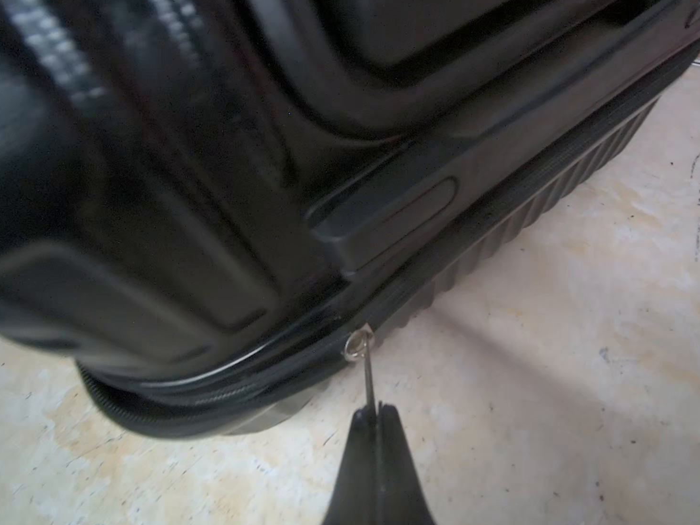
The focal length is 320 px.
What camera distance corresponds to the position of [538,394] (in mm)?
193

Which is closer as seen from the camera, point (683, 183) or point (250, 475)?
point (250, 475)

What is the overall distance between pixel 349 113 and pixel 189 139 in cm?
3.0

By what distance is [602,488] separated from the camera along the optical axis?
16.6cm

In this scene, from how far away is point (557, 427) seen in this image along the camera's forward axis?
7.21 inches

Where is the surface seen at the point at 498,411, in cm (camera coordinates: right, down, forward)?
(9.2, 8.5, 19.3)

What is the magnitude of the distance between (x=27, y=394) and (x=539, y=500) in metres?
0.352

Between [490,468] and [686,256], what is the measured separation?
0.208m

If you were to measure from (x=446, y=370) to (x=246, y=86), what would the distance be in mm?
198

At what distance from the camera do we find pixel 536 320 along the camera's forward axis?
8.50 inches

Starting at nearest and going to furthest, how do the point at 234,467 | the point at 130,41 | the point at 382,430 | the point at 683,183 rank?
the point at 130,41
the point at 382,430
the point at 234,467
the point at 683,183

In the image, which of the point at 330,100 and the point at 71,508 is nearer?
the point at 330,100

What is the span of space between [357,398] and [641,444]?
0.165 m

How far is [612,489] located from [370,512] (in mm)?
183

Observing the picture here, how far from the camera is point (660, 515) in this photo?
0.513ft

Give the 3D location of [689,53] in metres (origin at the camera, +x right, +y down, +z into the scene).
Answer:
(0.155, -0.089, 0.134)

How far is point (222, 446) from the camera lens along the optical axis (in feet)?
0.696

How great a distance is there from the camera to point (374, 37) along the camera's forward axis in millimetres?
59

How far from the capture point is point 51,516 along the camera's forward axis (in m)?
0.209

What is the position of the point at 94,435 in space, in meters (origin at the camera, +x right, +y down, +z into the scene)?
(-0.171, 0.108, 0.230)

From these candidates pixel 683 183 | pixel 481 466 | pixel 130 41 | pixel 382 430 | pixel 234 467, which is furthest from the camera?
pixel 683 183

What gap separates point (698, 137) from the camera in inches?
10.88

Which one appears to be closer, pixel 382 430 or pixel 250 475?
pixel 382 430
